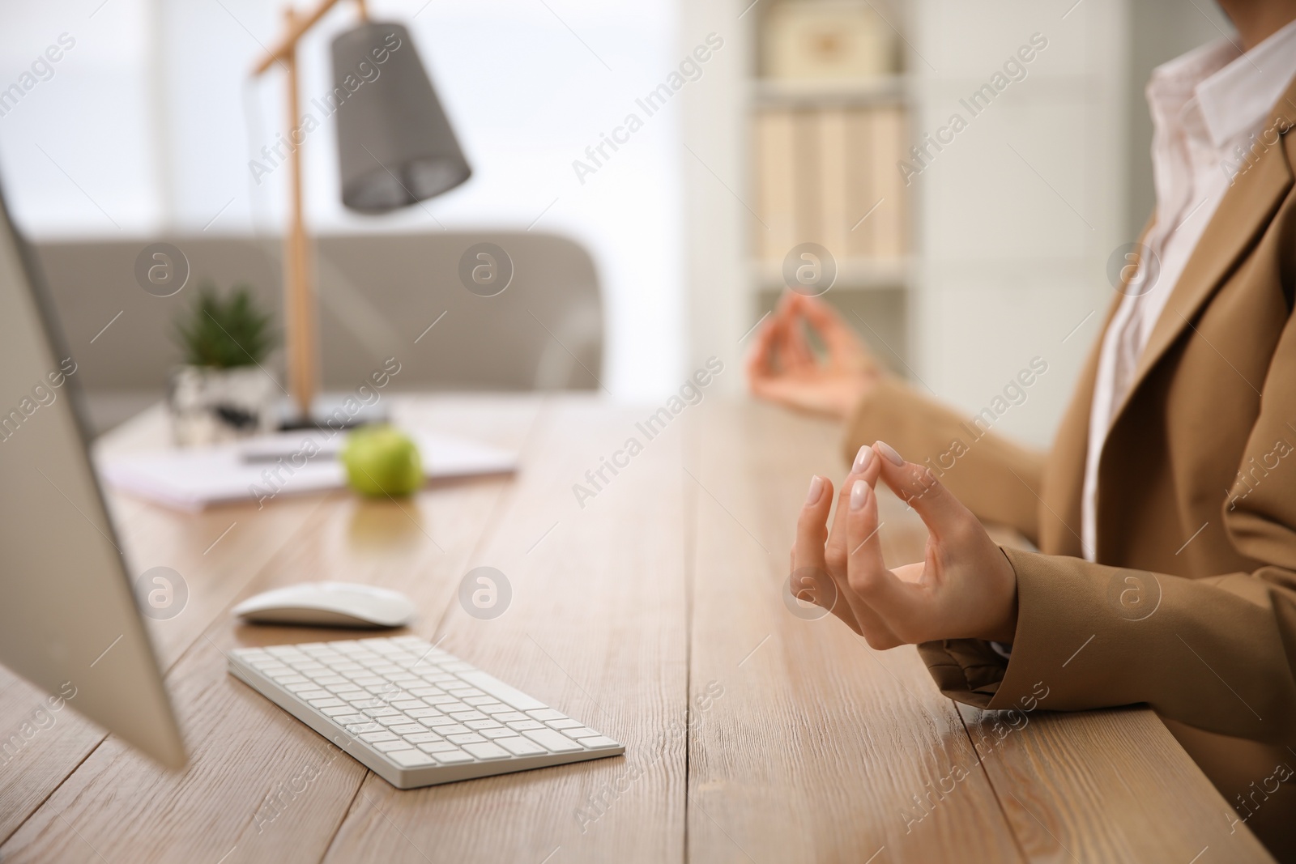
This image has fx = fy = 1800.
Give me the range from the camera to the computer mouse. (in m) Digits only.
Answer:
1.07
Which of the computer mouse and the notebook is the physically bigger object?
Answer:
notebook
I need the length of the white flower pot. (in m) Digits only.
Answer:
0.09
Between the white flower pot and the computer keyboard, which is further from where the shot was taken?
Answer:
white flower pot
